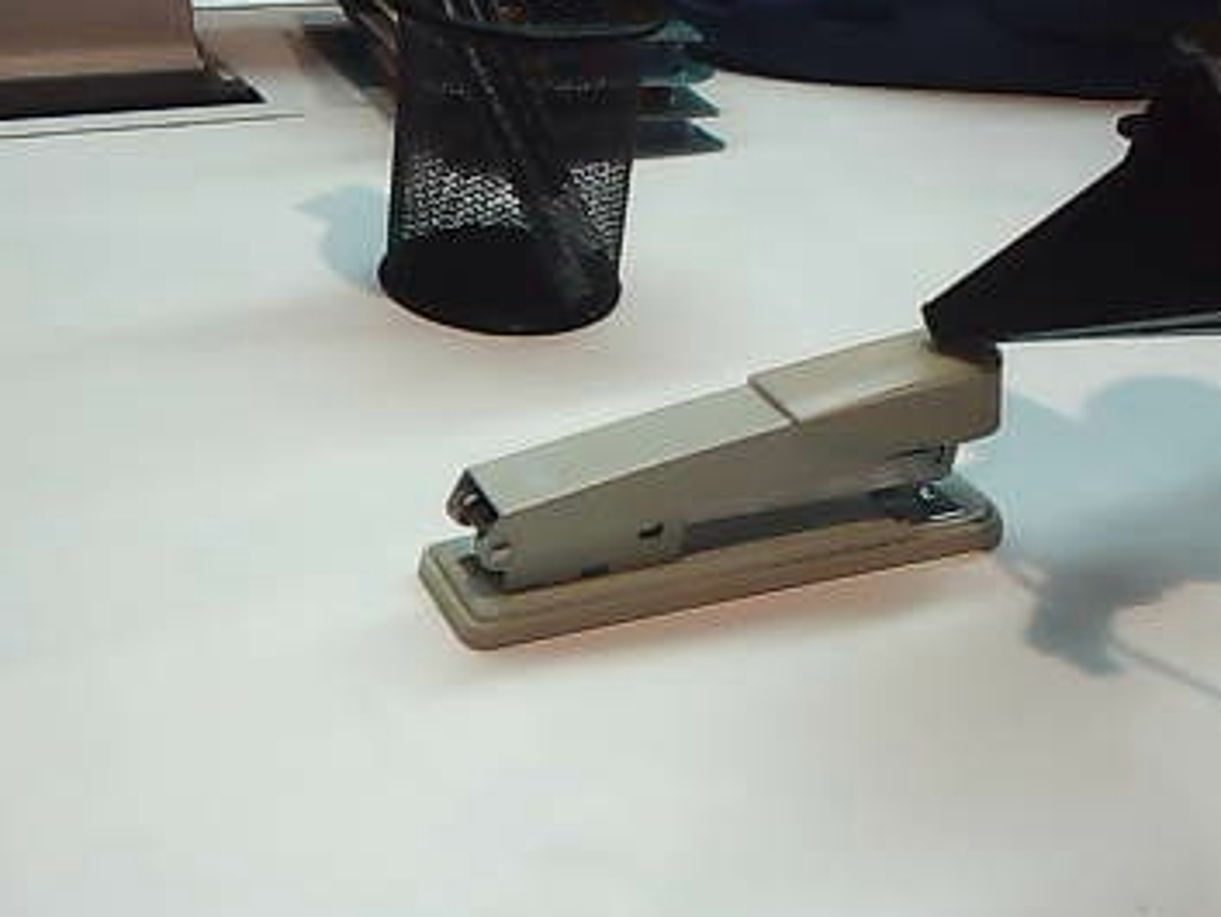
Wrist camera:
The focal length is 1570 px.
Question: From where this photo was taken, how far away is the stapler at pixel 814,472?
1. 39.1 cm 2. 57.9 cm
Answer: 1

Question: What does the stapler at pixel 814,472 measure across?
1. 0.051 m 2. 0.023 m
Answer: 1

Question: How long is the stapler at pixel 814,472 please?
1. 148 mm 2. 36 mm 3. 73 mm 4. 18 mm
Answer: 1

